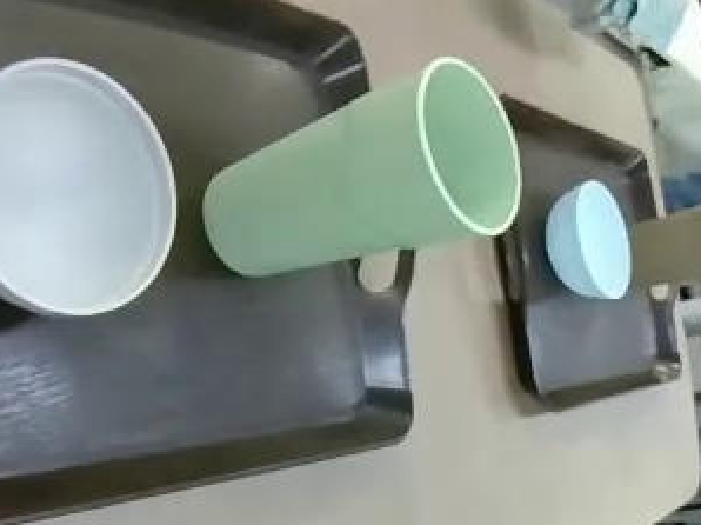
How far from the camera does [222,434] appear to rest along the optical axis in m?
0.505

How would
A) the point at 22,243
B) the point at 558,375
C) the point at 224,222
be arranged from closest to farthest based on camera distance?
the point at 22,243
the point at 224,222
the point at 558,375

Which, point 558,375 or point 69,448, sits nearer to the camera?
point 69,448

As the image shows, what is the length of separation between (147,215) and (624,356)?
721mm

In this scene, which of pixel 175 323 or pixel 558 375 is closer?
pixel 175 323

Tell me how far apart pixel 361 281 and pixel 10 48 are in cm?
31.8

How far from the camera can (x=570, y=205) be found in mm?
823

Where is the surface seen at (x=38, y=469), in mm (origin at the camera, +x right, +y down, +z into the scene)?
(-153, 97, 390)

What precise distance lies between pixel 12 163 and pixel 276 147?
152mm

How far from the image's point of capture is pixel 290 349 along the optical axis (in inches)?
22.91

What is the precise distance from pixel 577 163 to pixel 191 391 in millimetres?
612

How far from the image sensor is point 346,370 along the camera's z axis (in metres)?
0.630

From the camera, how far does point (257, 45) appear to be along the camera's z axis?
0.600 metres

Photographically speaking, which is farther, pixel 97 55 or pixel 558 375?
pixel 558 375

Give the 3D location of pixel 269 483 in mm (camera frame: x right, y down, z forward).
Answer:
(-54, 143, 542)

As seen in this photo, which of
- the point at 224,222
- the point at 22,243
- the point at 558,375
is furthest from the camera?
the point at 558,375

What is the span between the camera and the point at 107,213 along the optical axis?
42.1 cm

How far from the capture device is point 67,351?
1.387 ft

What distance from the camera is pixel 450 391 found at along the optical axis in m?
0.766

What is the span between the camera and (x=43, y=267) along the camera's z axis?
0.388 m

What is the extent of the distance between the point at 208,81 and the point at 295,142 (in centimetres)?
11.9

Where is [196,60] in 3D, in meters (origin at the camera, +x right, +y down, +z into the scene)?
(-0.101, -0.135, 0.549)

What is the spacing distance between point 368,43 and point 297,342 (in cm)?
30.6
